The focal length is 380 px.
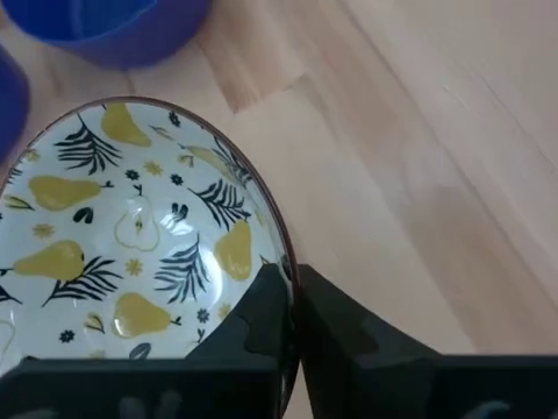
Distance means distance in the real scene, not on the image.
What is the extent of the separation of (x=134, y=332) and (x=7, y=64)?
0.605ft

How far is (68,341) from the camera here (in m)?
0.131

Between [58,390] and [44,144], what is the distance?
10.8 centimetres

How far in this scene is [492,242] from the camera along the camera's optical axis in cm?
15.6

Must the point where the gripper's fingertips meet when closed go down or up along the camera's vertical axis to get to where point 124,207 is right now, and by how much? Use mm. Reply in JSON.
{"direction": "up", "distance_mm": 20}

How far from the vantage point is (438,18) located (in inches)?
7.15

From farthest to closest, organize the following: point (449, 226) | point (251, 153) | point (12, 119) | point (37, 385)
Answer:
point (12, 119) > point (251, 153) > point (449, 226) > point (37, 385)

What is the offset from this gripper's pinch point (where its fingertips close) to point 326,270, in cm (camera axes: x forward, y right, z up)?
(5.5, 1.8, -0.7)

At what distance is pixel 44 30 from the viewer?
0.202m

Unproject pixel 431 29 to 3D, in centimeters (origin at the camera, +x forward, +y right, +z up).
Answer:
(18.1, 7.1, 8.3)

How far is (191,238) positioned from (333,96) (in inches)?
3.94

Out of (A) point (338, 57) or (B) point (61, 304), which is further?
(A) point (338, 57)

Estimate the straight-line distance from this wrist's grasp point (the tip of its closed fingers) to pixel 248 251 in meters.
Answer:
0.017

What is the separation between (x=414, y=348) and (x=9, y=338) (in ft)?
0.449

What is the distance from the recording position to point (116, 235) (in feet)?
0.445

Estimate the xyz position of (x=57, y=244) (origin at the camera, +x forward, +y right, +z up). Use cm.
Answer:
(13.4, -8.2, -1.3)

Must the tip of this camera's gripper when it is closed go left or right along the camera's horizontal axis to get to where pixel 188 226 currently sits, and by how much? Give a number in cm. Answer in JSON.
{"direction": "left", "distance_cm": 3.4}

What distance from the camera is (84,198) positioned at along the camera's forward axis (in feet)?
0.433

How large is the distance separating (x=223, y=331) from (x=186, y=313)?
0.065m

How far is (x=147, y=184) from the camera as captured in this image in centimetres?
12.9

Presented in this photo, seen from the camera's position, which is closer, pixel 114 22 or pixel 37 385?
pixel 37 385

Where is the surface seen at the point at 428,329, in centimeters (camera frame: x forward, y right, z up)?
(15.3, 5.8, -4.7)

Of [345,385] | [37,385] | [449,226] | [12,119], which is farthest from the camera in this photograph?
[12,119]

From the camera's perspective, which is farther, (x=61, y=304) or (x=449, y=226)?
(x=449, y=226)

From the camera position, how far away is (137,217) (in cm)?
13.4

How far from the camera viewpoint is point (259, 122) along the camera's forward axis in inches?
7.33

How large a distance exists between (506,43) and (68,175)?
0.621 ft
